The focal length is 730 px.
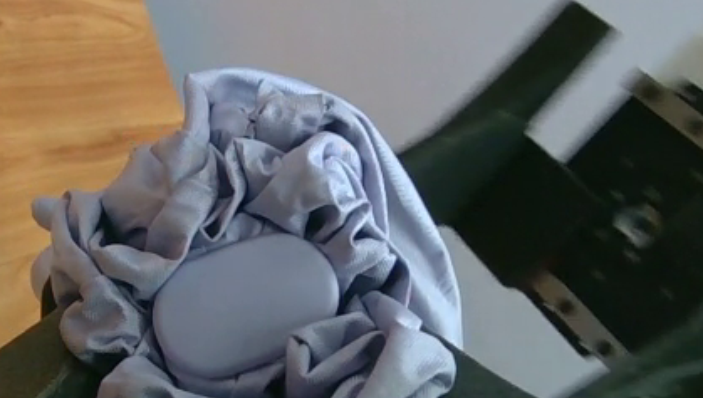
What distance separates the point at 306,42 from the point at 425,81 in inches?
5.42

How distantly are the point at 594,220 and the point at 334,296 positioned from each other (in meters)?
0.21

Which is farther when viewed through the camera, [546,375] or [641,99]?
[546,375]

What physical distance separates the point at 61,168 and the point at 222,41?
32.0 cm

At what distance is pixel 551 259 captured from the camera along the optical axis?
0.29 metres

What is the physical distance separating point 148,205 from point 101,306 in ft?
0.05

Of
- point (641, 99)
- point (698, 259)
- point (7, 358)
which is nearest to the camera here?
point (7, 358)

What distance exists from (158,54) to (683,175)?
2.047ft

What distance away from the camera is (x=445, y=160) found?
0.26 m

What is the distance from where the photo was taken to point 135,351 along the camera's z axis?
91mm

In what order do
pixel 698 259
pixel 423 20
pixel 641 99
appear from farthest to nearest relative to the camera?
1. pixel 423 20
2. pixel 641 99
3. pixel 698 259

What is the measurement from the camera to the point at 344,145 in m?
0.11

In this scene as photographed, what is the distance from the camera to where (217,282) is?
0.09 metres

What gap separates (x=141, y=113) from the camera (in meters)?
0.71

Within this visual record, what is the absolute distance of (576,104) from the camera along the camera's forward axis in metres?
0.76

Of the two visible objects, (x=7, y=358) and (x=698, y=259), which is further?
(x=698, y=259)

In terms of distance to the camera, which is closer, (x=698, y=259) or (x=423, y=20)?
(x=698, y=259)

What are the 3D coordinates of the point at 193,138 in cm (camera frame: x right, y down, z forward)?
(-2.3, -0.9, 10.4)

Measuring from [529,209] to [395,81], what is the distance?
20.38 inches

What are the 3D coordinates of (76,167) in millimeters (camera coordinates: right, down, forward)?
(-231, -26, 581)

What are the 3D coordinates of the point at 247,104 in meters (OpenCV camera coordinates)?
(-0.017, -0.015, 0.114)

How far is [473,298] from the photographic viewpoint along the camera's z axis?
0.83 metres

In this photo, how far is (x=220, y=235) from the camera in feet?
0.32
